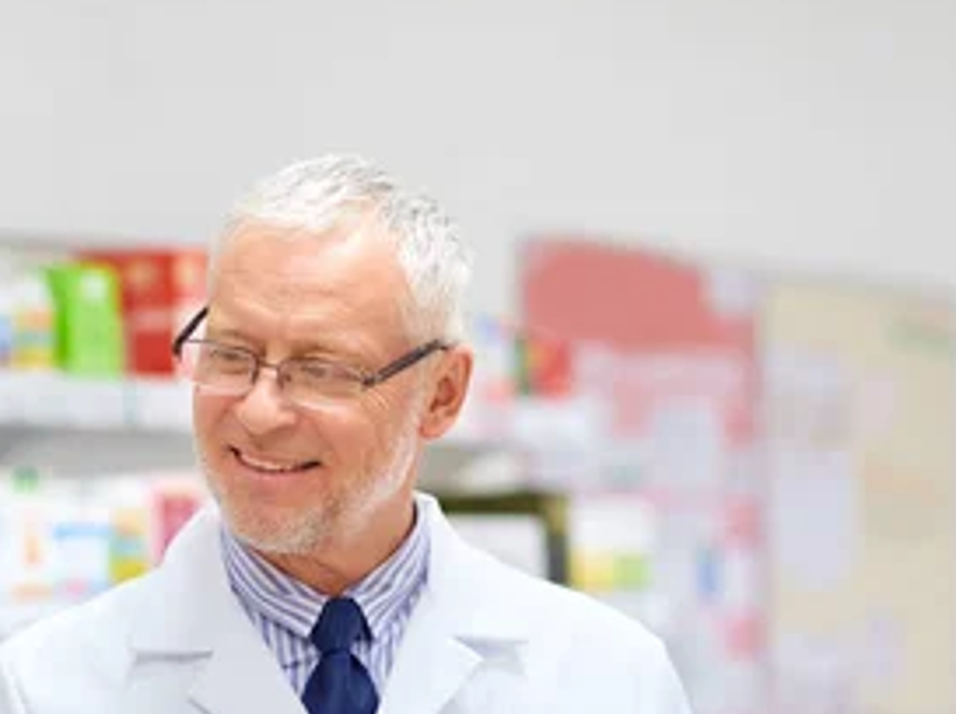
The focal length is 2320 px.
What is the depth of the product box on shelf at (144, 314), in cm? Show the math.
Endpoints: (144, 247), (144, 376)
Physical size ≈ 23.4 cm
Size in pixels = 376 − 247 = 129 px
Distance = focal length × physical size / size in pixels = 2320 × 23.4 / 129 = 420.8 cm
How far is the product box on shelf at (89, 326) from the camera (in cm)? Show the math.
Endpoints: (81, 261), (96, 378)
Physical size ≈ 20.7 cm
Size in pixels = √((96 − 81)² + (378 − 261)²) = 118 px
Distance = focal length × physical size / size in pixels = 2320 × 20.7 / 118 = 407.0 cm
